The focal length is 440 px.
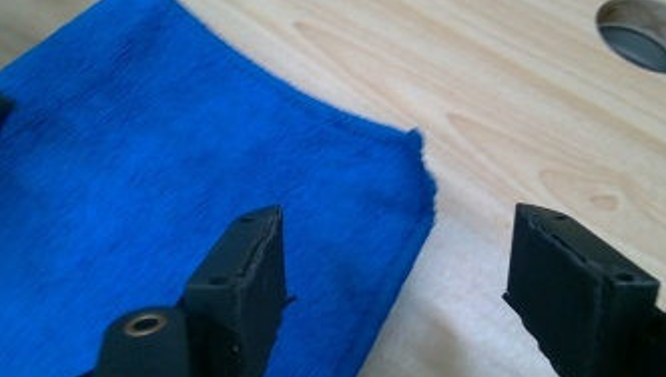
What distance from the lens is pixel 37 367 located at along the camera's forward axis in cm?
10.7

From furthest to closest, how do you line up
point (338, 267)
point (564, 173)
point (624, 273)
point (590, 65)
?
point (590, 65)
point (564, 173)
point (338, 267)
point (624, 273)

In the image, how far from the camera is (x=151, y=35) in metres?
0.163

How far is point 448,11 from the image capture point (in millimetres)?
194

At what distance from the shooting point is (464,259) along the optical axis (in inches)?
5.32

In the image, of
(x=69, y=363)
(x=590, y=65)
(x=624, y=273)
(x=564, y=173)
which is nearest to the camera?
(x=624, y=273)

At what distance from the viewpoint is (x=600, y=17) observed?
0.200m

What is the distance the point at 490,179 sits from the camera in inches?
5.91

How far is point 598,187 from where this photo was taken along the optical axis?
5.85 inches

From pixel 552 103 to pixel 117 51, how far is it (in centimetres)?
16.3

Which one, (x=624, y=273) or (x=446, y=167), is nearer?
(x=624, y=273)

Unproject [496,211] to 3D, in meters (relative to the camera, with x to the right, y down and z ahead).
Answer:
(0.055, 0.008, 0.144)

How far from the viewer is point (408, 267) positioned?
0.129m

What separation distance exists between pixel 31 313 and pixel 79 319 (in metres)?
0.015

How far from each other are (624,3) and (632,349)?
0.203 m

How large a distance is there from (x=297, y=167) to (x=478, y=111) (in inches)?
2.88

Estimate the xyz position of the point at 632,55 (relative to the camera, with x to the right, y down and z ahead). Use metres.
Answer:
(0.135, -0.060, 0.189)

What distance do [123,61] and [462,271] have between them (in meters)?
0.136

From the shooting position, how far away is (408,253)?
13.1 cm

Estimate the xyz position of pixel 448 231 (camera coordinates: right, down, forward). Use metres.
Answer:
(0.038, 0.014, 0.140)

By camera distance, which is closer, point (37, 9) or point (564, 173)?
point (564, 173)

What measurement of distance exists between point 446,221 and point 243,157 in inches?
2.78

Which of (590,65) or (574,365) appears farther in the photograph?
(590,65)
